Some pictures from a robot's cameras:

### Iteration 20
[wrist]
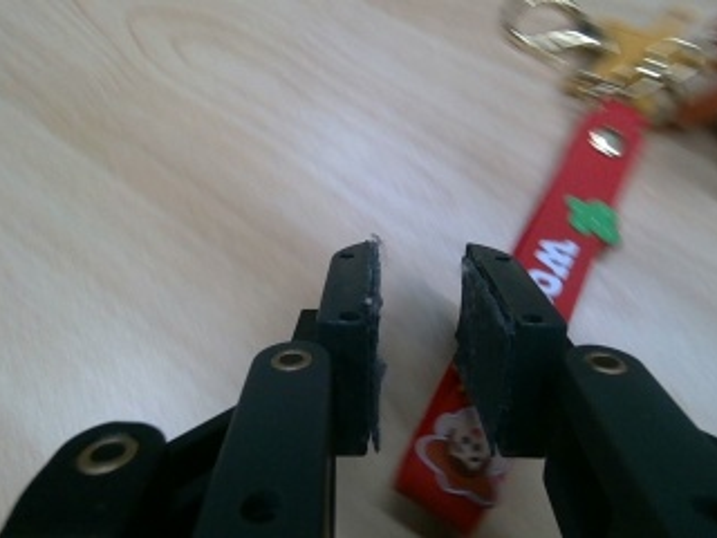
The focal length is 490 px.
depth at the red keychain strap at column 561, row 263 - 4.4 in
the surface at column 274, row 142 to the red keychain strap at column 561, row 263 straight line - 3.3 in
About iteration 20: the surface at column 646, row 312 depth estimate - 4.3 in

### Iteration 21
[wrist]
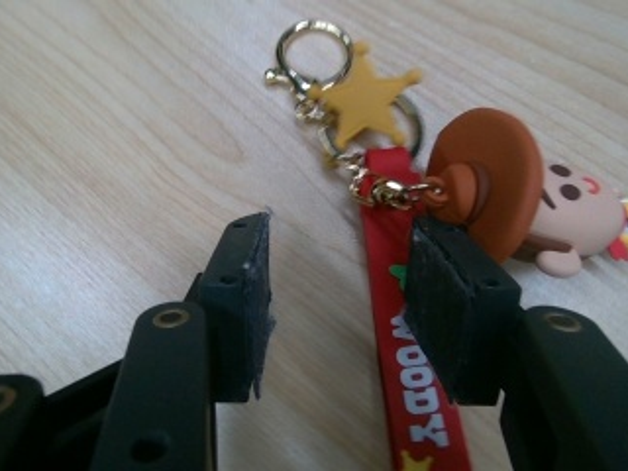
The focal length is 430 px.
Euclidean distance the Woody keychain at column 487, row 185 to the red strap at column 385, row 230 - 1.4 in
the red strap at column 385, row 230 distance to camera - 4.6 in
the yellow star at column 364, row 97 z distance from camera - 4.9 in
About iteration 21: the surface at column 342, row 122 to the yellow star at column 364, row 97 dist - 0.4 in

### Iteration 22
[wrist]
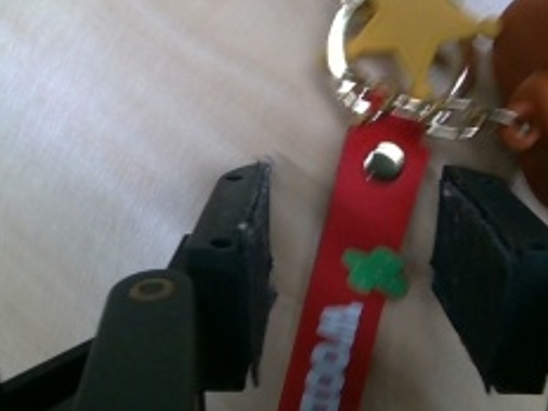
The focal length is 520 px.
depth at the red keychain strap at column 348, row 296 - 4.3 in

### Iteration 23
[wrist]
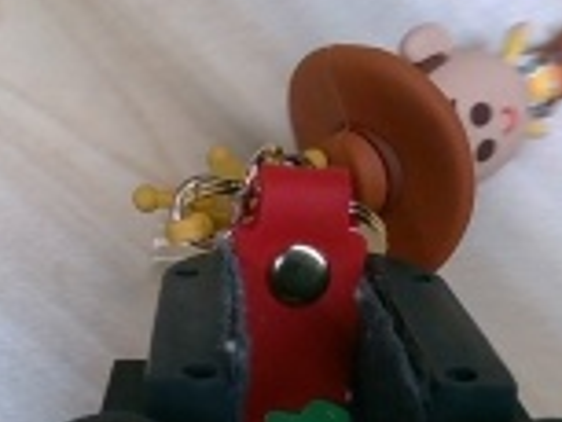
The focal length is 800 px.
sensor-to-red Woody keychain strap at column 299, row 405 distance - 3.9 in
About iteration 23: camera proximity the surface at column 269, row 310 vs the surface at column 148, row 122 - The surface at column 269, row 310
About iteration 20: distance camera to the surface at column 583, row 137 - 4.9 in

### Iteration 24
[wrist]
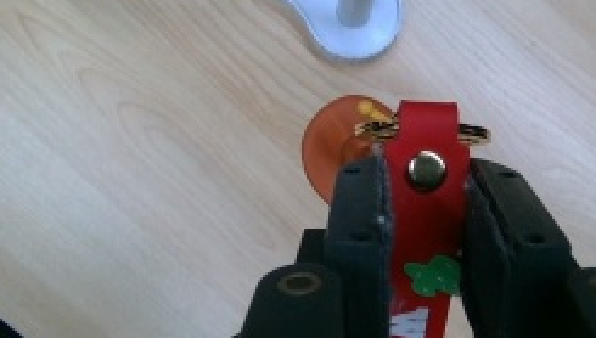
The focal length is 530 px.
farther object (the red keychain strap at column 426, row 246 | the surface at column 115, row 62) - The surface at column 115, row 62

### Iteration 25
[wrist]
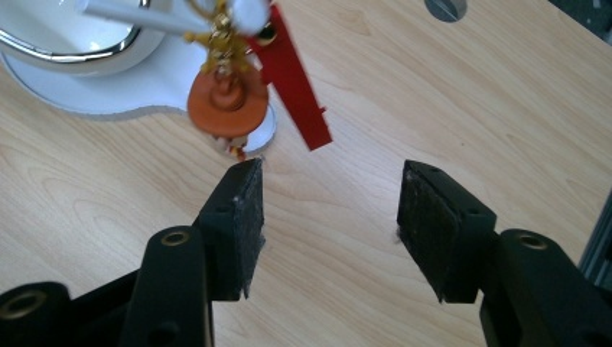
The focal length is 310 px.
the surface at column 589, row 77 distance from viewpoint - 13.5 in
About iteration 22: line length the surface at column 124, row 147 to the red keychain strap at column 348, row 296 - 2.2 in
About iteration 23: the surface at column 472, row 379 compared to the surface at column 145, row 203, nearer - The surface at column 472, row 379
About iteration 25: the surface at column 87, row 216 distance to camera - 9.8 in
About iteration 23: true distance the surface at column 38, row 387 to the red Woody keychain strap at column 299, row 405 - 3.1 in
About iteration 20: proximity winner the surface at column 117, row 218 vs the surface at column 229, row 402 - The surface at column 229, row 402
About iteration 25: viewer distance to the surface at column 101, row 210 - 9.9 in
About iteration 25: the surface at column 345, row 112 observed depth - 11.7 in
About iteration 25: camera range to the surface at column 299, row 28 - 12.0 in
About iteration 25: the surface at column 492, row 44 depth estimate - 13.1 in
